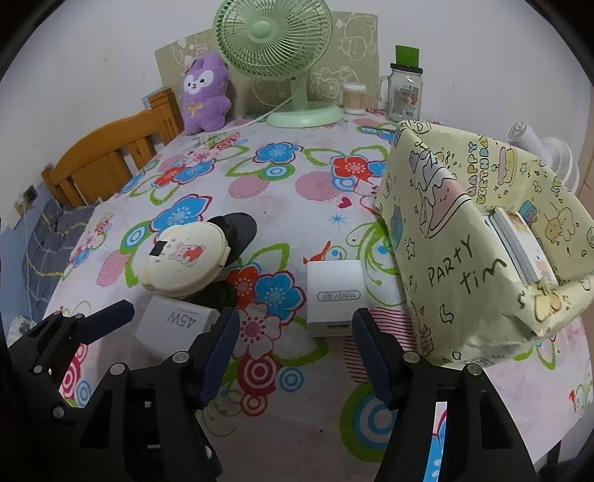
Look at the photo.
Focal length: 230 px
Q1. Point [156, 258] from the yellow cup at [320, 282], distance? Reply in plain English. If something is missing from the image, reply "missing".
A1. missing

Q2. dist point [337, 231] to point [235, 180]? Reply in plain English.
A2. The 3D distance between point [337, 231] and point [235, 180] comes to 164 millimeters.

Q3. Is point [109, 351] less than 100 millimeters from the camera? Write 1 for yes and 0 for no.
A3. 0

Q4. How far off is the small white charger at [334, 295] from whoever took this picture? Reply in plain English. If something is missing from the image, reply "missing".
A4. Looking through the camera, the small white charger at [334, 295] is about 137 millimeters away.

